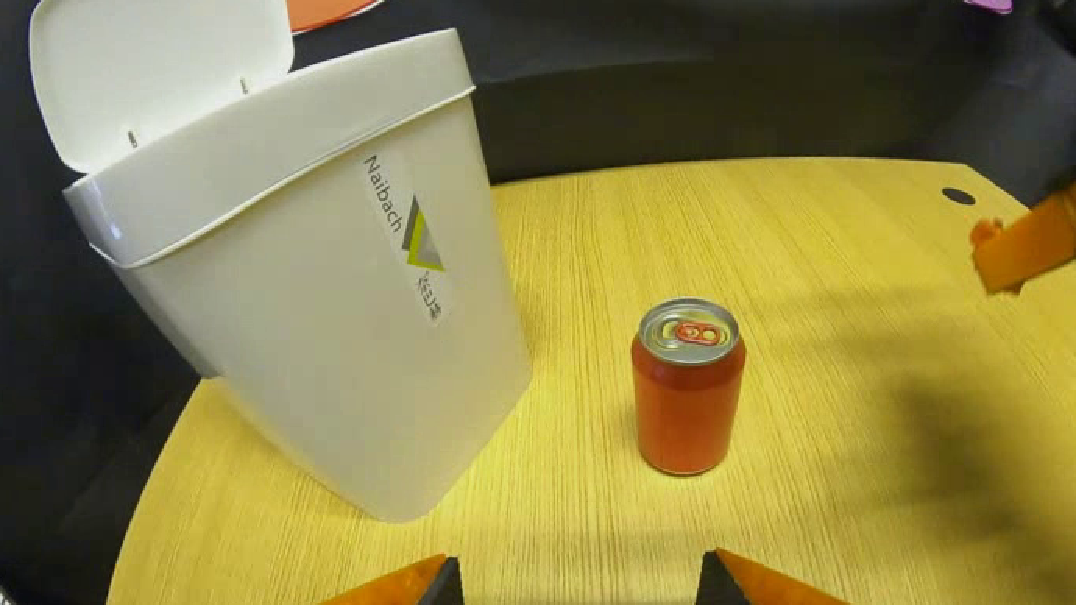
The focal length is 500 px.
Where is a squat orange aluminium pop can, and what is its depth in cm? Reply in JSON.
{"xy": [690, 354], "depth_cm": 23.2}
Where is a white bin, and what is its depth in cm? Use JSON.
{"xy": [281, 198], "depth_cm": 15.2}
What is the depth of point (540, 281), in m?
0.472
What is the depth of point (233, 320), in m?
0.158
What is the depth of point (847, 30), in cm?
43.1
